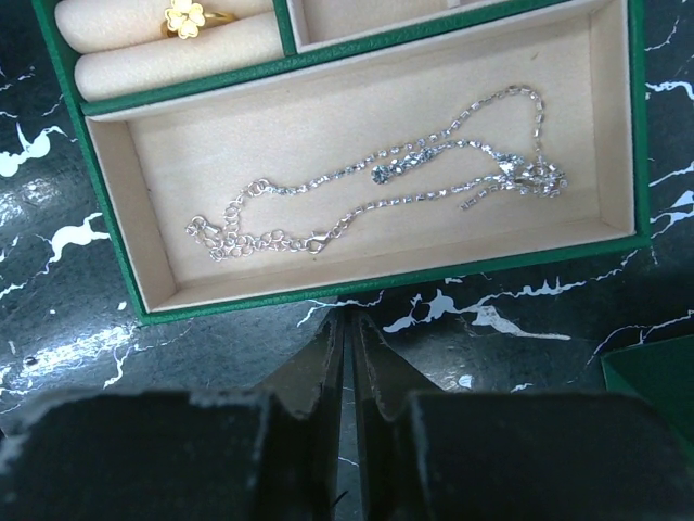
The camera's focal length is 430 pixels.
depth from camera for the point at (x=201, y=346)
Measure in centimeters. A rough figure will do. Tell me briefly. The range from the camera to the point at (x=201, y=346) is 16 centimeters.
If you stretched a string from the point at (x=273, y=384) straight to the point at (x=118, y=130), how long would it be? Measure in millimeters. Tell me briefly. A string stretched from the point at (x=273, y=384) to the point at (x=118, y=130) would measure 101 millimeters.
